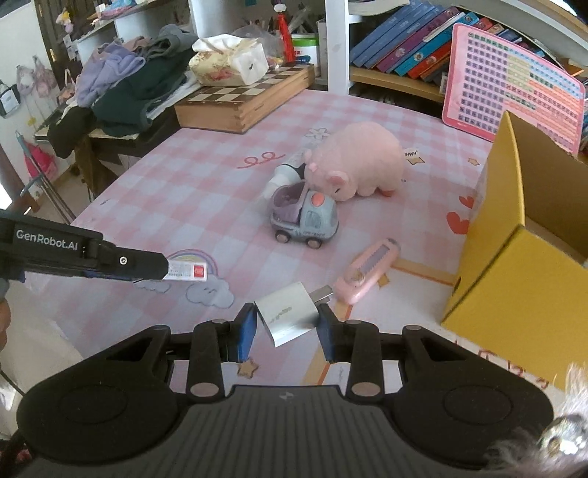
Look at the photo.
distance camera the white charger plug at (289, 318)
5.0 inches
Which is closer to where the photo was taken from, the small card box at (187, 271) or the spot at (119, 261)?
The spot at (119, 261)
Say the depth of the pink check cloth at (176, 191).
12.8 inches
